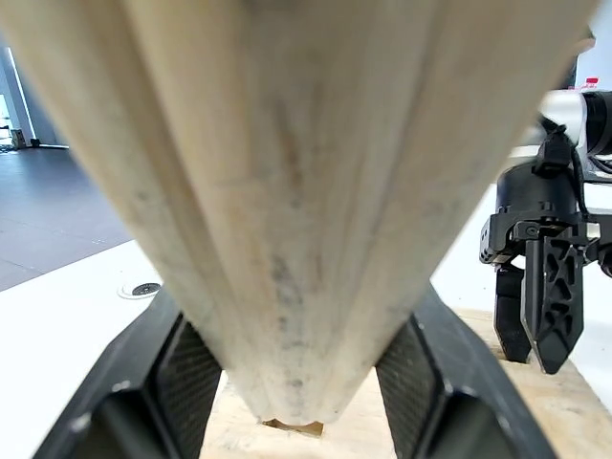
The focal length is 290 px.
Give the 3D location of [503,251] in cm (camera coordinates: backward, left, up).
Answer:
(-22.6, -15.4, -0.6)

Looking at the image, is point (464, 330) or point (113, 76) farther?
point (464, 330)

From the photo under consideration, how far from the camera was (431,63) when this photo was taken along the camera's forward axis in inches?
1.17

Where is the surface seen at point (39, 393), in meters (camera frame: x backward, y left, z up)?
(-0.207, 0.193, -0.108)

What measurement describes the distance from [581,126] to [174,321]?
0.330m

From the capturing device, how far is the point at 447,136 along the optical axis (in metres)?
0.035

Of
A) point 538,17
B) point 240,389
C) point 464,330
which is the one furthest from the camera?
point 240,389

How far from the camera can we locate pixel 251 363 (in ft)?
0.227

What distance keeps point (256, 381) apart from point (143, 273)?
347mm

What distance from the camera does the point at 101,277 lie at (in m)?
0.355

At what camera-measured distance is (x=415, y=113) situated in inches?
1.29

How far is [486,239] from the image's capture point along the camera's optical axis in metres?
0.241

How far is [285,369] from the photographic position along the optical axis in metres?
0.069

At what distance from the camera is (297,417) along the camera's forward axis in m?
0.096

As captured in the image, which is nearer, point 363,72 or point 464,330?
point 363,72

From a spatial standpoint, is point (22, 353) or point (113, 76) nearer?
point (113, 76)

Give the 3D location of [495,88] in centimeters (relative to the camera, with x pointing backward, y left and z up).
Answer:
(-3.2, -2.1, 1.7)

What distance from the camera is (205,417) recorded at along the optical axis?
6.8 cm

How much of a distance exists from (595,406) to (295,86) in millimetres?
282

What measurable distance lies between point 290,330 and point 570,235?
0.226m

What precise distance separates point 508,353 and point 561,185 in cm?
13.5

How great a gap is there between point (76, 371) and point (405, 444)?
0.266 meters

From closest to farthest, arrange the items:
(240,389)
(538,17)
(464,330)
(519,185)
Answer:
(538,17) < (464,330) < (240,389) < (519,185)
